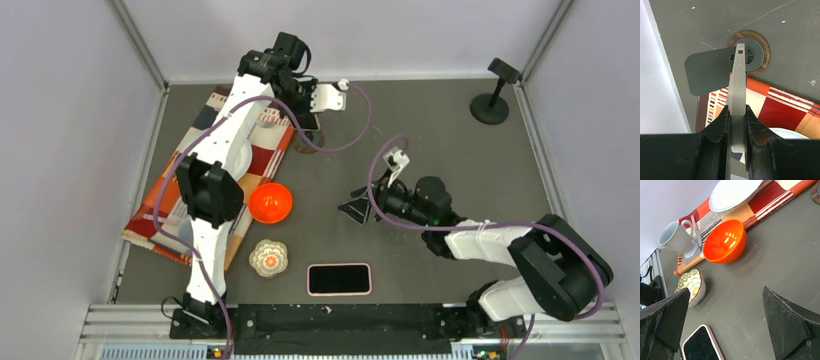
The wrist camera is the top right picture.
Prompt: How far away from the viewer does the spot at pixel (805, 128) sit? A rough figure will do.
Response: 32 cm

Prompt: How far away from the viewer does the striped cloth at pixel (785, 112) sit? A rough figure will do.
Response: 33 cm

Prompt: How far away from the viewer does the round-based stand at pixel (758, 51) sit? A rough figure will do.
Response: 29 cm

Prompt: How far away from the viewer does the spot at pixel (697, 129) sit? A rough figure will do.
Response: 50 cm

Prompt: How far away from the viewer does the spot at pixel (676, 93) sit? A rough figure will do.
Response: 47 cm

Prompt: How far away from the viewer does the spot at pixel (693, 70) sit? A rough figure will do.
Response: 20 cm

